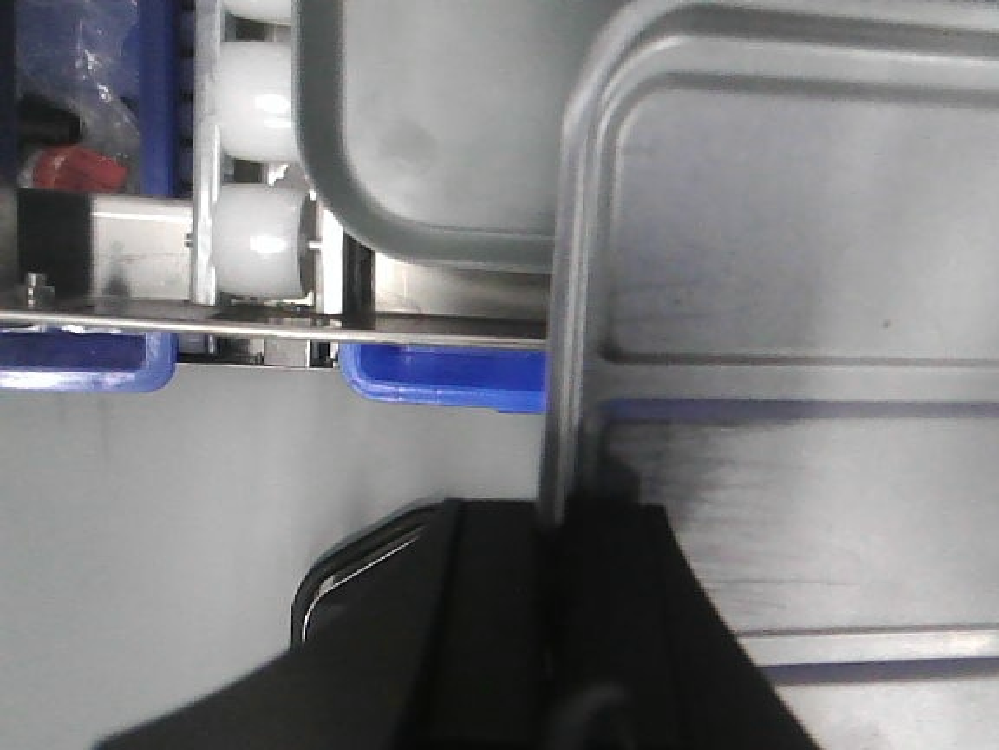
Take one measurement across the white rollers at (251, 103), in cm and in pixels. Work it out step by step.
Physical span ≈ 3.3 cm
Endpoints: (251, 42), (251, 160)
Span in the image = 160 - 42 = 118 px
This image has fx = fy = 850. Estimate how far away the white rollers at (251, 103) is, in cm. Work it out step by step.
Distance = focal length × physical span / span in the image = 850 × 3.3 / 118 = 23.8 cm
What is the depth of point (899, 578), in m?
0.15
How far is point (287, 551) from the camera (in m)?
0.96
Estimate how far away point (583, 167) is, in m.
0.12
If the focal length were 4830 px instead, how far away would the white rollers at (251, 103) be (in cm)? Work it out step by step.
Distance = focal length × physical span / span in the image = 4830 × 3.3 / 118 = 135.1 cm
